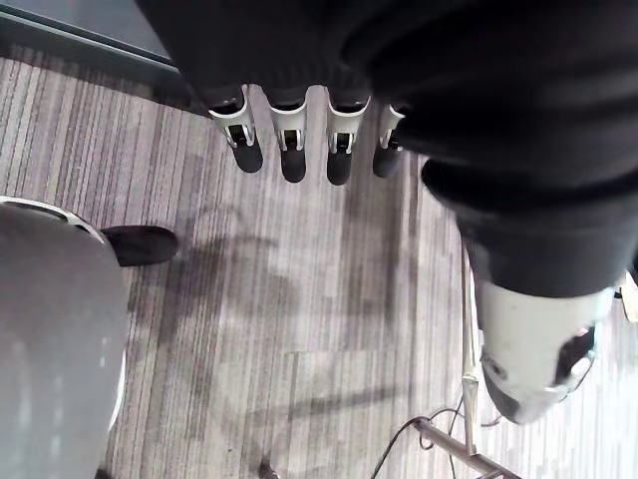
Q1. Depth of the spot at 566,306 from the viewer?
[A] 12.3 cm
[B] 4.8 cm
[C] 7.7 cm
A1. C

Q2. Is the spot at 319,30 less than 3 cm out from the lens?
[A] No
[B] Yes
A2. A

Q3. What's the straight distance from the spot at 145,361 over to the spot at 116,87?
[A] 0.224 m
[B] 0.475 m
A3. B

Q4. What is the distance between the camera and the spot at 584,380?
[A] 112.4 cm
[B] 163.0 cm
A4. A

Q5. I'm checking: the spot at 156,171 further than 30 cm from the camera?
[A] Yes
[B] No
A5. A

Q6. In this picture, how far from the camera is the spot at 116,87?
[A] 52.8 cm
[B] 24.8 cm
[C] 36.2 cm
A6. A

